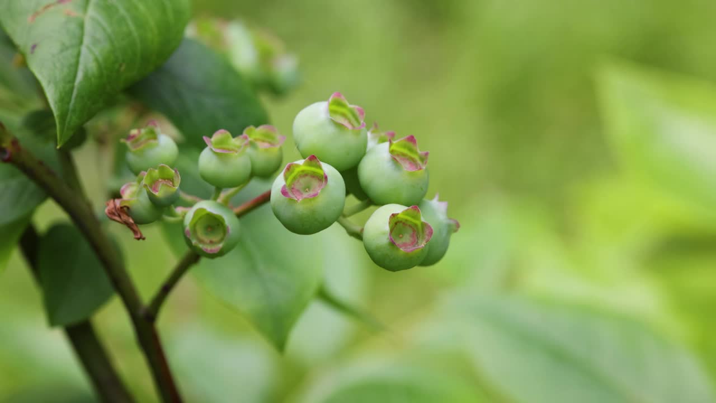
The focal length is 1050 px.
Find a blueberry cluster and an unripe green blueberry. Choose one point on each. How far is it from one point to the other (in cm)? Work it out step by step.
Blueberry cluster: pixel (297, 184), depth ≈ 14.4 cm
Unripe green blueberry: pixel (308, 196), depth ≈ 14.3 cm
Difference across the image ≈ 0.2 cm
Depth difference = 14.4 - 14.3 = 0.1 cm
Total distance = √(difference across the image² + depth difference²) = √(0.2² + 0.1²) = 0.2 cm
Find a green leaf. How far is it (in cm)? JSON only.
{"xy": [264, 267], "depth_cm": 18.9}
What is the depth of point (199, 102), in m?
0.19
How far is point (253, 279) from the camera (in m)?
0.19
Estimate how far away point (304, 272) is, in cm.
18.8
